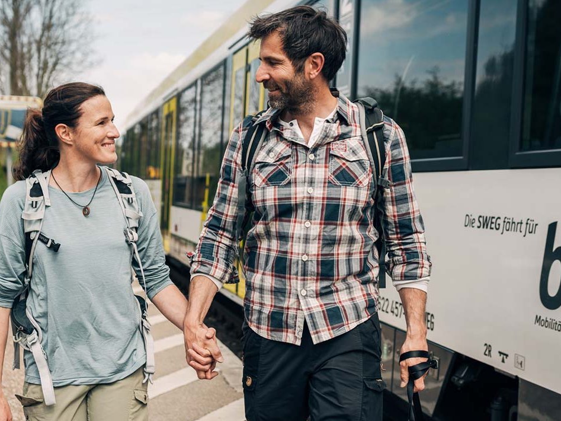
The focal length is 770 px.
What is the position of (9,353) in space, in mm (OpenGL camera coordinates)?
(-2356, -1238, -6704)

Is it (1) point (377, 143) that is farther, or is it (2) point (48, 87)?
(2) point (48, 87)

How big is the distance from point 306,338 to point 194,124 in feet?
26.4

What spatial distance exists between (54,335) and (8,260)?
0.28m

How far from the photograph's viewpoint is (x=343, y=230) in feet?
7.94

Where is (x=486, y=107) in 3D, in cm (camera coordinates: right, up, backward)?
(90, 45, -334)

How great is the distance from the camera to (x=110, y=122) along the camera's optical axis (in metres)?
2.65

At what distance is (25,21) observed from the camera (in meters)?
29.7

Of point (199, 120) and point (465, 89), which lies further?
point (199, 120)

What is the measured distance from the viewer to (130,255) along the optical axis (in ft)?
8.63

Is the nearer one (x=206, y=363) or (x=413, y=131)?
(x=206, y=363)

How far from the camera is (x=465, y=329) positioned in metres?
3.35

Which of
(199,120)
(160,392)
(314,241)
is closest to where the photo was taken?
(314,241)

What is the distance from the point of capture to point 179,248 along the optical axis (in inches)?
428

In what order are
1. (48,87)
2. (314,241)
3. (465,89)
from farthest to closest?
(48,87)
(465,89)
(314,241)

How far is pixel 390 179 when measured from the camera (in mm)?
2514

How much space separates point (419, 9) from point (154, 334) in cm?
462

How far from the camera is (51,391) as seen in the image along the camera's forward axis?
2.44 m

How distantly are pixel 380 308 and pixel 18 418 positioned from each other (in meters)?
2.47

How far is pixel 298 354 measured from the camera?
2423 millimetres

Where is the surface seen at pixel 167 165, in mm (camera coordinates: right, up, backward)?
(-1868, 742, -12775)

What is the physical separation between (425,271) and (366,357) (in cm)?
34

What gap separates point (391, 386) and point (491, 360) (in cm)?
124
